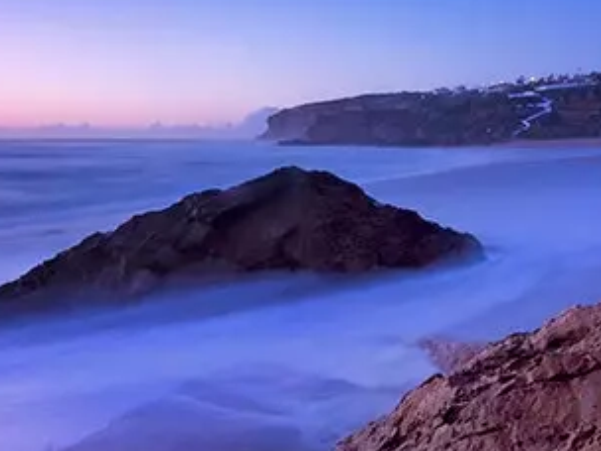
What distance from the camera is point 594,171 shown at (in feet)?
87.4

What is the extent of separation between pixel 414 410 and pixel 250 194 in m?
5.89

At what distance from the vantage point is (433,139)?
212 feet

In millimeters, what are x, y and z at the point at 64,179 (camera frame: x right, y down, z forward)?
(-8042, -1575, 31641)

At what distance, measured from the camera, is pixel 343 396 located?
627 cm

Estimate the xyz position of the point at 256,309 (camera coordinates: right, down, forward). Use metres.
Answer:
(-0.43, 0.82, 8.80)

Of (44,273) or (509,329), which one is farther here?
(44,273)

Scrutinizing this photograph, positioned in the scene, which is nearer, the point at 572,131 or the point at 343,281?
the point at 343,281

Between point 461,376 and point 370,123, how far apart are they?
71.0 meters

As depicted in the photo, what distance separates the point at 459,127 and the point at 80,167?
1304 inches

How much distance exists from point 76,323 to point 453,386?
548 centimetres

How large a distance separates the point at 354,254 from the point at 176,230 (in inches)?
74.2

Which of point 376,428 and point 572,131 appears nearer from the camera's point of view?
point 376,428

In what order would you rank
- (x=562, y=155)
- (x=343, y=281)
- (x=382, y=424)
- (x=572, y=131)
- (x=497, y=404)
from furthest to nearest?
(x=572, y=131)
(x=562, y=155)
(x=343, y=281)
(x=382, y=424)
(x=497, y=404)

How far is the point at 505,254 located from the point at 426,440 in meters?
8.53

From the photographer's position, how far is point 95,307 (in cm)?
882

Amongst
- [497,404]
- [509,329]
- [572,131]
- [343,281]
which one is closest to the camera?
[497,404]

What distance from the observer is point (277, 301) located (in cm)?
895

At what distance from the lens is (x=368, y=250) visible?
9.51 m

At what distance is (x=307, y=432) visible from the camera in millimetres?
5516

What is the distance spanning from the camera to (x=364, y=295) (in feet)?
29.2

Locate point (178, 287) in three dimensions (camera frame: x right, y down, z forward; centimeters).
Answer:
(-120, 62, 904)

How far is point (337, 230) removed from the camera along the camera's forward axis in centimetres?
957
